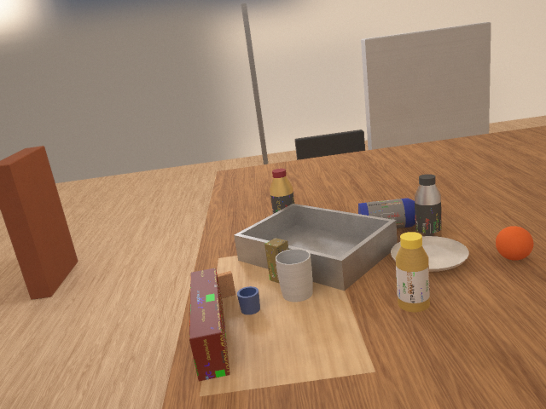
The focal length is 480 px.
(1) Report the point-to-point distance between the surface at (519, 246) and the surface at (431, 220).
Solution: 16.8 centimetres
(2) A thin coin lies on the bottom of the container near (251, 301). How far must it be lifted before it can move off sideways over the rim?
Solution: 2.4 centimetres
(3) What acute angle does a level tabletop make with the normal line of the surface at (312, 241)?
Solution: 90°
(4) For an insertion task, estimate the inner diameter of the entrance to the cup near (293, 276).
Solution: 5.3 centimetres
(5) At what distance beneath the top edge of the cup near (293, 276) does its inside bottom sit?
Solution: 6.4 centimetres
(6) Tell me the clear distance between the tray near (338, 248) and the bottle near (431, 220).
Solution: 5.3 centimetres
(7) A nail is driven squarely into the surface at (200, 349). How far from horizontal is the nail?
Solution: 0°
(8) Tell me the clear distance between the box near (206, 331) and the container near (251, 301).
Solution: 2.6 centimetres
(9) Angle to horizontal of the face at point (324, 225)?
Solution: 89°
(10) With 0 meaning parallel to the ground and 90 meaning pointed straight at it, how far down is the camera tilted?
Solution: 19°
